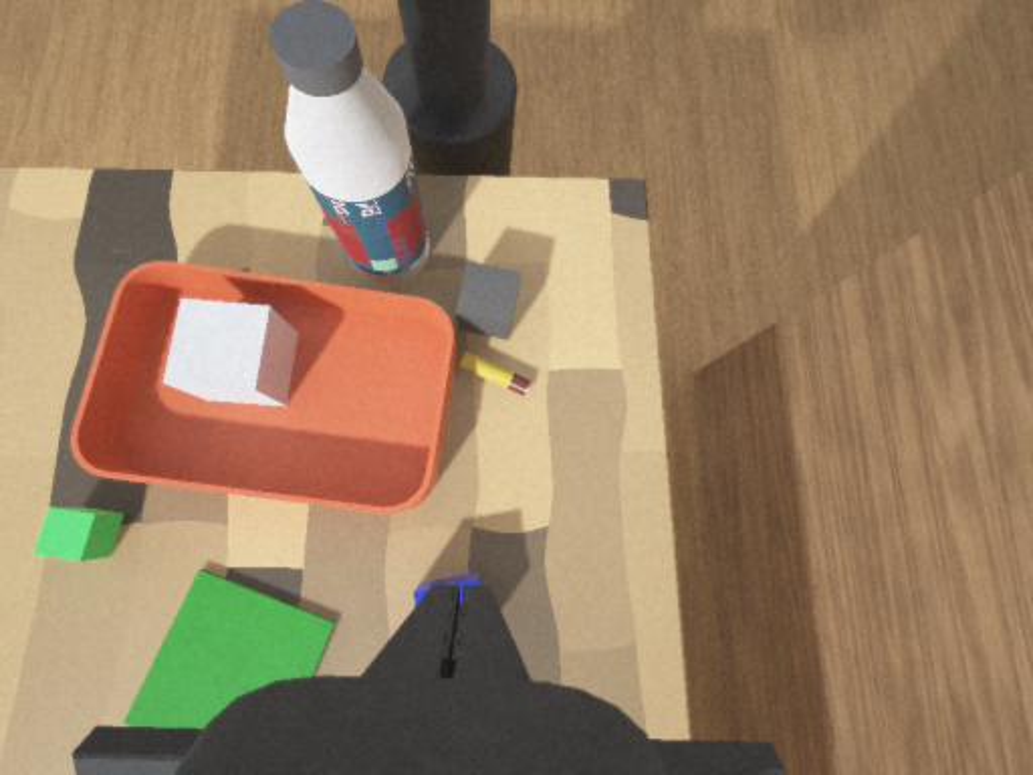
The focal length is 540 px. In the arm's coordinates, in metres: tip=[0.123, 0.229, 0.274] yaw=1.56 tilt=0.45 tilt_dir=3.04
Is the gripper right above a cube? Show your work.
Cube: at (77, 533)
Going straight down, the gripper lands at: (472, 547)
Error right in the picture ≈ -0.204 m
Error up in the picture ≈ 0.003 m
Picture right, in the arm's axes = (cos(yaw), sin(yaw)) = (cos(1.56), sin(1.56)) = (0.011, 1.000)
Picture up, in the arm's axes = (-sin(yaw), cos(yaw)) = (-1.000, 0.011)
Move = error right × picture right + error up × picture up = -0.204 × (0.011, 1.000) + 0.003 × (-1.000, 0.011) = (-0.005, -0.204) m
New position = tip + move = (0.123, 0.229) + (-0.005, -0.204) = (0.118, 0.025) m
Length of the move = √((-0.005)² + (-0.204)²) = 0.204 m
Lined up (within 0.02 m)? 0.204 ≥ 0.02, so no
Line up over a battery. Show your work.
Battery: at (495, 374)
Going straight down, the gripper lands at: (472, 547)
Error right in the picture ≈ 0.009 m
Error up in the picture ≈ 0.102 m
Picture right, in the arm's axes = (cos(yaw), sin(yaw)) = (cos(1.56), sin(1.56)) = (0.011, 1.000)
Picture up, in the arm's axes = (-sin(yaw), cos(yaw)) = (-1.000, 0.011)
Move = error right × picture right + error up × picture up = 0.009 × (0.011, 1.000) + 0.102 × (-1.000, 0.011) = (-0.102, 0.010) m
New position = tip + move = (0.123, 0.229) + (-0.102, 0.010) = (0.021, 0.239) m
Length of the move = √((-0.102)² + 0.010²) = 0.102 m
Lined up before the move (within 0.02 m)? 0.102 ≥ 0.02, so no
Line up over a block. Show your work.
Block: at (487, 299)
Going straight down, the gripper lands at: (472, 547)
Error right in the picture ≈ 0.002 m
Error up in the picture ≈ 0.141 m
Picture right, in the arm's axes = (cos(yaw), sin(yaw)) = (cos(1.56), sin(1.56)) = (0.011, 1.000)
Picture up, in the arm's axes = (-sin(yaw), cos(yaw)) = (-1.000, 0.011)
Move = error right × picture right + error up × picture up = 0.002 × (0.011, 1.000) + 0.141 × (-1.000, 0.011) = (-0.141, 0.004) m
New position = tip + move = (0.123, 0.229) + (-0.141, 0.004) = (-0.018, 0.233) m
Length of the move = √((-0.141)² + 0.004²) = 0.141 m
Lined up before the move (within 0.02 m)? 0.141 ≥ 0.02, so no
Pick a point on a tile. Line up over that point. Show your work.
Tile: at (224, 652)
Going straight down, the gripper lands at: (472, 547)
Error right in the picture ≈ -0.129 m
Error up in the picture ≈ -0.057 m
Picture right, in the arm's axes = (cos(yaw), sin(yaw)) = (cos(1.56), sin(1.56)) = (0.011, 1.000)
Picture up, in the arm's axes = (-sin(yaw), cos(yaw)) = (-1.000, 0.011)
Move = error right × picture right + error up × picture up = -0.129 × (0.011, 1.000) + (-0.057) × (-1.000, 0.011) = (0.056, -0.130) m
New position = tip + move = (0.123, 0.229) + (0.056, -0.130) = (0.179, 0.099) m
Length of the move = √(0.056² + (-0.130)²) = 0.142 m
Lined up before the move (within 0.02 m)? 0.142 ≥ 0.02, so no
